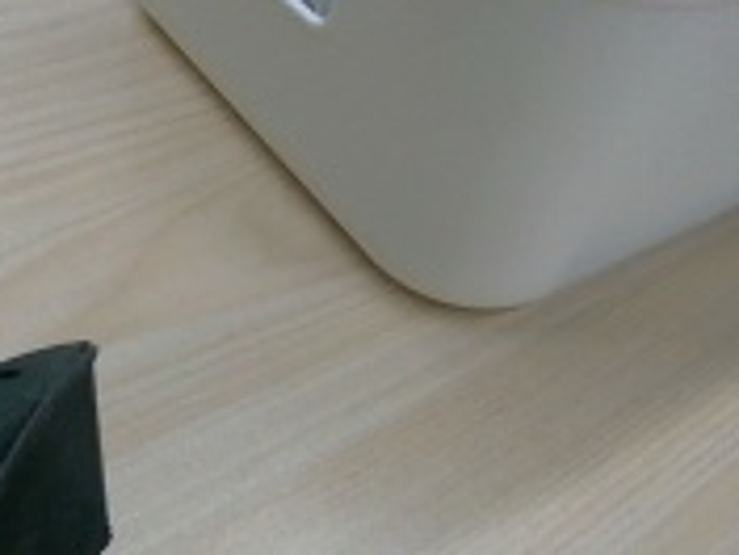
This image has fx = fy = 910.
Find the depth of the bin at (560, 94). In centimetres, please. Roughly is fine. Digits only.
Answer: 17
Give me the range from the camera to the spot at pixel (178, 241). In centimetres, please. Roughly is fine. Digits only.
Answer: 23
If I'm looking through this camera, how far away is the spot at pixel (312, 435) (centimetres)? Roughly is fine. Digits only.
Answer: 19
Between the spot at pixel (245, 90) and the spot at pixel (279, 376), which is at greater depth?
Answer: spot at pixel (245, 90)
